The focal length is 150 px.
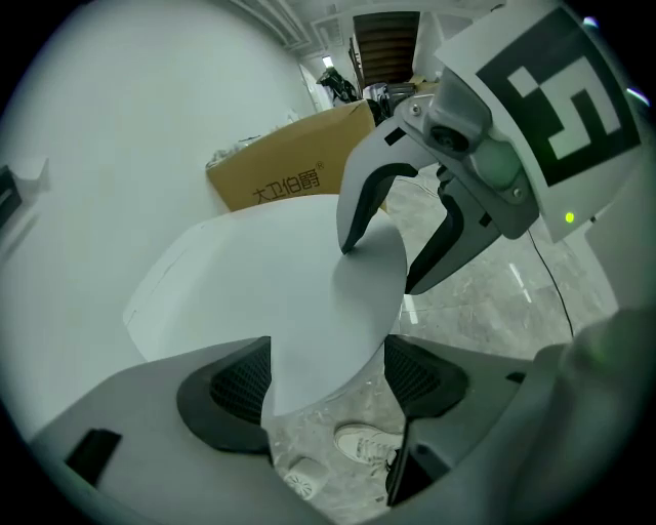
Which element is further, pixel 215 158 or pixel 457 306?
pixel 215 158

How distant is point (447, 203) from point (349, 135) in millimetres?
562

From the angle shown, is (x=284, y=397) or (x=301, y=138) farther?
(x=301, y=138)

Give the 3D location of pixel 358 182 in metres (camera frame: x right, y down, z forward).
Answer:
(0.020, -0.055, 0.098)

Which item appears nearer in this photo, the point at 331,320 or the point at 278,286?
the point at 331,320

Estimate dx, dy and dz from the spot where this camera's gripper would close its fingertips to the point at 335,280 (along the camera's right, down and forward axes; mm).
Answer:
(-3, -40, 4)

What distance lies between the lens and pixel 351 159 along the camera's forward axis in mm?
92

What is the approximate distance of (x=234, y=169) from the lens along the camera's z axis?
0.59 meters

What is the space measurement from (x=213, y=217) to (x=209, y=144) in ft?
1.43

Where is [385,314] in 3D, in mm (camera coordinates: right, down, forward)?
(37, 34, 95)

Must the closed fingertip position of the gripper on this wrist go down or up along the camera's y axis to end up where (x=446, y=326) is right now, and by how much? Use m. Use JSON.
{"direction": "down", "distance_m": 0.175}

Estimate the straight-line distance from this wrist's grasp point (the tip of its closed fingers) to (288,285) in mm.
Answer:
54

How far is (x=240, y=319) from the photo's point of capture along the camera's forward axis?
113 millimetres

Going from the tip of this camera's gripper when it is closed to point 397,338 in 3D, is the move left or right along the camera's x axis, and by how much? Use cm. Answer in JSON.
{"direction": "right", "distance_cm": 2.9}

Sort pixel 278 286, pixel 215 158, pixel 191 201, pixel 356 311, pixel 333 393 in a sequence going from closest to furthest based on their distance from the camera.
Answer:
1. pixel 333 393
2. pixel 356 311
3. pixel 278 286
4. pixel 191 201
5. pixel 215 158

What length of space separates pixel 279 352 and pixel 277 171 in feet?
2.24

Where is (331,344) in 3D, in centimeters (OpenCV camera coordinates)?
(0.1, 5.2, 9.1)

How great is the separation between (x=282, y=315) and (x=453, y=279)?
701 mm

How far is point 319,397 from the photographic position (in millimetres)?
71

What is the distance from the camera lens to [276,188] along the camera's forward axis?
635 millimetres

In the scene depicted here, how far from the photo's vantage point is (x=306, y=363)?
8.7 centimetres

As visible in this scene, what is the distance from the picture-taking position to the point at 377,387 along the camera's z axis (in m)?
0.41

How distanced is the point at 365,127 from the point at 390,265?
57.5 cm

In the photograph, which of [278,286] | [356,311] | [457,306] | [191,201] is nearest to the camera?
[356,311]

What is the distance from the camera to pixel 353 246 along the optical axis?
4.84 inches

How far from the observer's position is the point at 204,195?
0.61 metres

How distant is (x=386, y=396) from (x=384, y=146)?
593 millimetres
